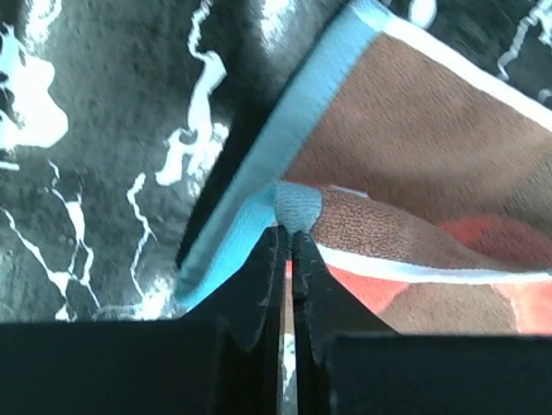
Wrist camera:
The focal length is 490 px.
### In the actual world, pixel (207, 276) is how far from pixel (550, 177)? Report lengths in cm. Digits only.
15.4

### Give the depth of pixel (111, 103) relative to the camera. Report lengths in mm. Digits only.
161

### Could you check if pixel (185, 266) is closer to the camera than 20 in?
Yep.

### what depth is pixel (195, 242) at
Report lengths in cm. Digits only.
20.0

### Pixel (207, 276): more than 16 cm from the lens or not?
Yep.

